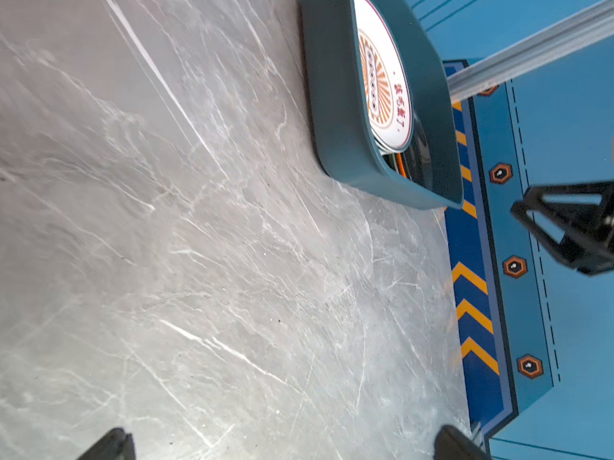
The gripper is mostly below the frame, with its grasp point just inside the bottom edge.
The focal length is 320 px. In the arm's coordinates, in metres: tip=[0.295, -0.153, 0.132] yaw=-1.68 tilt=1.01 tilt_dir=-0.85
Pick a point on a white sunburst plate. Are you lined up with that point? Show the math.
White sunburst plate: at (387, 93)
Going straight down, the gripper lands at: (118, 399)
Offset right in the picture ≈ 0.286 m
Offset up in the picture ≈ 0.325 m
Picture right, in the arm's axes = (cos(yaw), sin(yaw)) = (cos(-1.68), sin(-1.68)) = (-0.109, -0.994)
Picture up, in the arm's axes = (-sin(yaw), cos(yaw)) = (0.994, -0.109)
Move = offset right × picture right + offset up × picture up = 0.286 × (-0.109, -0.994) + 0.325 × (0.994, -0.109) = (0.292, -0.320) m
Target = tip + move = (0.295, -0.153) + (0.292, -0.320) = (0.587, -0.473) m
Length of the move = √(0.292² + (-0.320)²) = 0.433 m
Lined up (within 0.02 m)? 0.433 ≥ 0.02, so no
